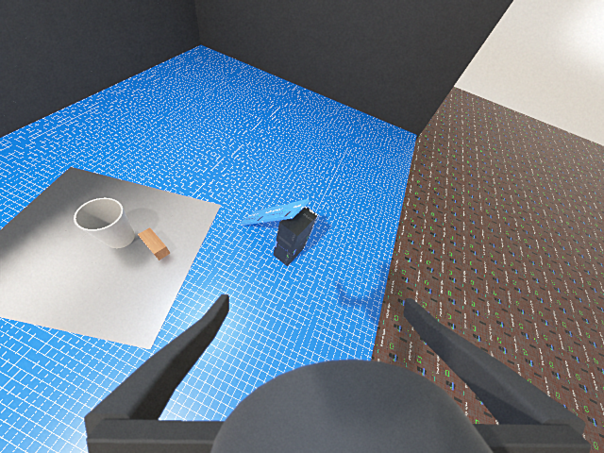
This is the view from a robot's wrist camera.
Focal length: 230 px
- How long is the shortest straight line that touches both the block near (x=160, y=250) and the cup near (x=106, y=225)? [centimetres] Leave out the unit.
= 2
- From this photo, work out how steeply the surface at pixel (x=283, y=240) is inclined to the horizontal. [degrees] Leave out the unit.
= 90
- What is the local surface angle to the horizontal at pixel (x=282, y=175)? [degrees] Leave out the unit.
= 0
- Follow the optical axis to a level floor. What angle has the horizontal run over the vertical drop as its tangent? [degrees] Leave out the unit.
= 35
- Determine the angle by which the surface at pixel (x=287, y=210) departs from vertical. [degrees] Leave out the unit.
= 39
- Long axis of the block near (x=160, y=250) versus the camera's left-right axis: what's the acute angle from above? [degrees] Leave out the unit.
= 43
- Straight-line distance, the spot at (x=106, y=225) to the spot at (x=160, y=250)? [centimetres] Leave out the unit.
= 14
